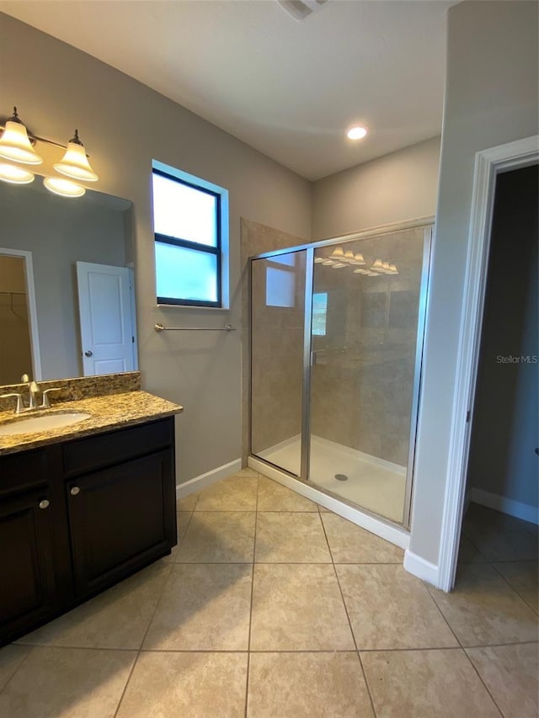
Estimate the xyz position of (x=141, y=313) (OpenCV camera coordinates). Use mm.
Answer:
(-842, -300, 2016)

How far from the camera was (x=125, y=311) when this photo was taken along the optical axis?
1.94 m

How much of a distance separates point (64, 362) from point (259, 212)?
1.95 metres

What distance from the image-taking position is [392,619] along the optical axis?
4.69 feet

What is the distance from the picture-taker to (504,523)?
2.13 meters

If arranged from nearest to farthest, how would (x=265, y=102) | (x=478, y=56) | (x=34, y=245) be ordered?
(x=478, y=56) → (x=34, y=245) → (x=265, y=102)

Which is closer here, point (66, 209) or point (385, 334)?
point (66, 209)

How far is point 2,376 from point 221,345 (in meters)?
1.38

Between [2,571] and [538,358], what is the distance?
3.11 metres

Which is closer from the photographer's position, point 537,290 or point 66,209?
point 66,209

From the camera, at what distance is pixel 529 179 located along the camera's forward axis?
2.04 meters

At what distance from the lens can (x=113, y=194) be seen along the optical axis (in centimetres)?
184

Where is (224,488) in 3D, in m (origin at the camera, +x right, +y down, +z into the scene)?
(-0.37, 1.07, 2.52)

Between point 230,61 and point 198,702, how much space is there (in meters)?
2.96

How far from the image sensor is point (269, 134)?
2.36 m

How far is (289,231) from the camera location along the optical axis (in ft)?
9.90

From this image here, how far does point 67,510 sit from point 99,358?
86 centimetres

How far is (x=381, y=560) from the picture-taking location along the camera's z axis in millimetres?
1786

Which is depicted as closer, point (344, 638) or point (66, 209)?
point (344, 638)

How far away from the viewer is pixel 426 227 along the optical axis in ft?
5.55

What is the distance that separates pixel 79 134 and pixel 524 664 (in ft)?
10.8

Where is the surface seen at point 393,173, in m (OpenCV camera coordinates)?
(1.06, -1.58, 2.61)

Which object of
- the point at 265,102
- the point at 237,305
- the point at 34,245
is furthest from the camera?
the point at 237,305
